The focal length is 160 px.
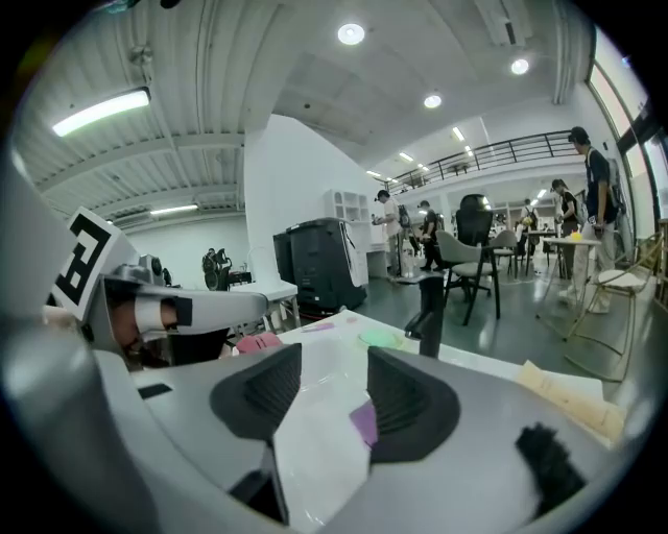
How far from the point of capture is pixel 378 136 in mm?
5454

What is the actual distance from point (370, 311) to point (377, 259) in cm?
175.7

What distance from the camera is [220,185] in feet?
8.894

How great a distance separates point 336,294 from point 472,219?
1567 mm

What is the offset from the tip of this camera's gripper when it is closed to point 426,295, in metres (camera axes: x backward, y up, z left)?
(-0.131, 0.008, -0.154)

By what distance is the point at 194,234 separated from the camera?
316.6 centimetres

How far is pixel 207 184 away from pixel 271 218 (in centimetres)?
257.8

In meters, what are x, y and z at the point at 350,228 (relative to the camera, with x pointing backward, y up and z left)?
(-1.757, 0.455, -0.145)

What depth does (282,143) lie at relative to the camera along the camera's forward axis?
7.376 ft

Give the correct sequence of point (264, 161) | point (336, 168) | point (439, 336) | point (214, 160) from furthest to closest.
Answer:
point (336, 168)
point (214, 160)
point (264, 161)
point (439, 336)

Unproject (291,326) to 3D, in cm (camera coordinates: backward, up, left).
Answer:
(-148.9, -58.8, 46.0)

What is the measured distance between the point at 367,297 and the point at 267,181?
1885mm

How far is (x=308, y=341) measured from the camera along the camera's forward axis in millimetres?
407

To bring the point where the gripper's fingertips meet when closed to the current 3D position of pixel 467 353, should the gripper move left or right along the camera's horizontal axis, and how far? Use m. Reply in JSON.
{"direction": "right", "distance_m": 0.266}

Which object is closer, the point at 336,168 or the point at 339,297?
the point at 339,297

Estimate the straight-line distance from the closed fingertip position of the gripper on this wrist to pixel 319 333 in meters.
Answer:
0.367

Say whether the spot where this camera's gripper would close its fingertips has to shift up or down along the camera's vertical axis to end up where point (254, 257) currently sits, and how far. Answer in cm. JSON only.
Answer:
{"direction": "up", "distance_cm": 17.5}

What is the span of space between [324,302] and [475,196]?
73.27 inches

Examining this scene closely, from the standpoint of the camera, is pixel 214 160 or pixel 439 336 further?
pixel 214 160

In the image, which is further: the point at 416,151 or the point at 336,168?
the point at 416,151

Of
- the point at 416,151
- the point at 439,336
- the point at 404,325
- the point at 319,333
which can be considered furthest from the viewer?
the point at 416,151

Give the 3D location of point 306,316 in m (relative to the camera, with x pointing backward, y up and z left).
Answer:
(-1.614, -0.512, 0.332)

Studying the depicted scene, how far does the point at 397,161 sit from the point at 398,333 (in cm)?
818.9

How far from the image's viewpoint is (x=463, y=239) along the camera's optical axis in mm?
1352

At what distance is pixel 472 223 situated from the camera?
4.150 feet

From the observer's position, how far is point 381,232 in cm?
358.7

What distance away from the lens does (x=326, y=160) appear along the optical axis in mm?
2873
